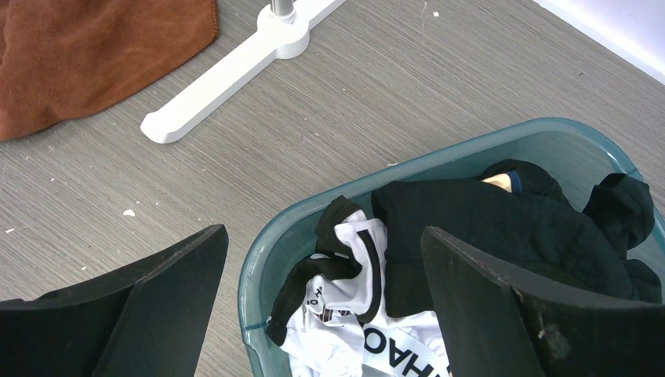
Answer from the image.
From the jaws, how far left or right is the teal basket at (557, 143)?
Should be 0.217 m to the right.

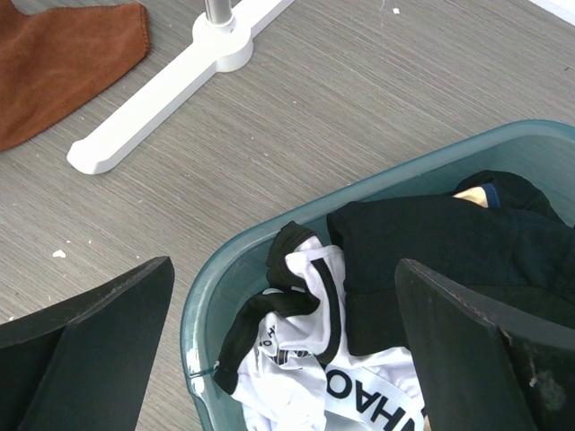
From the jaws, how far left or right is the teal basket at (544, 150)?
Should be 0.212 m to the right.

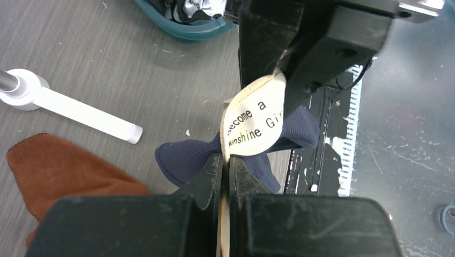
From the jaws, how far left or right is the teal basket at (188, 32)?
Should be 0.055 m to the left.

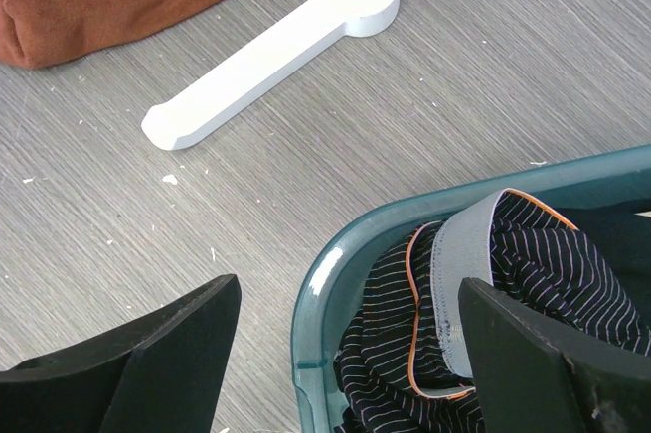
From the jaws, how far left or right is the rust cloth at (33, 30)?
Should be 0.215 m to the left.

